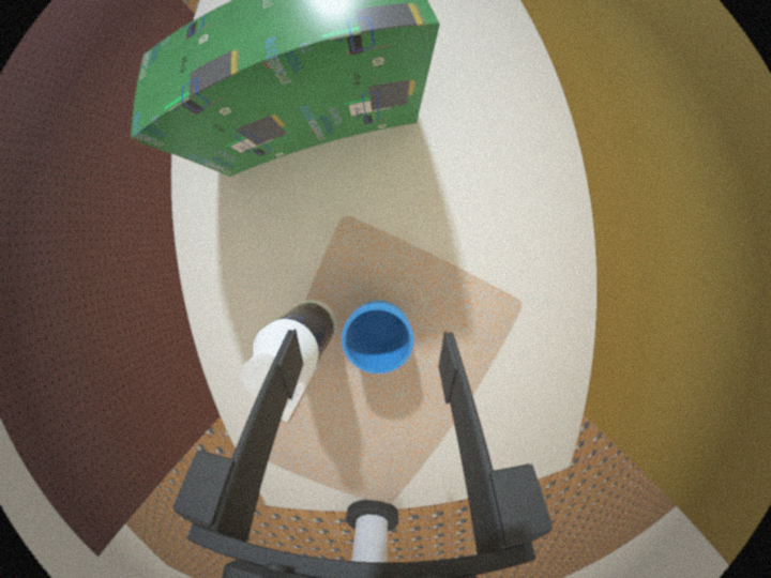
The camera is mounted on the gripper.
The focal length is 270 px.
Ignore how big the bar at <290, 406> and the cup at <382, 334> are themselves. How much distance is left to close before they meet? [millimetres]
64
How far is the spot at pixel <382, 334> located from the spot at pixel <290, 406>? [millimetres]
159
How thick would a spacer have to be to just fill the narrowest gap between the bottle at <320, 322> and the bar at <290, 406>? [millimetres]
23
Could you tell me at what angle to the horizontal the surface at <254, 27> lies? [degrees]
0
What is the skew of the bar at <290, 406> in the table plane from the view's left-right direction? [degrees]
60
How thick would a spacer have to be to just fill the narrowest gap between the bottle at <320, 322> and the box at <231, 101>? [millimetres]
173
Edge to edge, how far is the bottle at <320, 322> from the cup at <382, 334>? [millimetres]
15
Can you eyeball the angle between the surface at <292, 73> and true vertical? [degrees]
0
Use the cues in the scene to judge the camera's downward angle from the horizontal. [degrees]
81
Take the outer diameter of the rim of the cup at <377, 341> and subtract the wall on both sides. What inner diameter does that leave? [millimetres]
60
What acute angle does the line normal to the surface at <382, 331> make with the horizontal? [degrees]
90
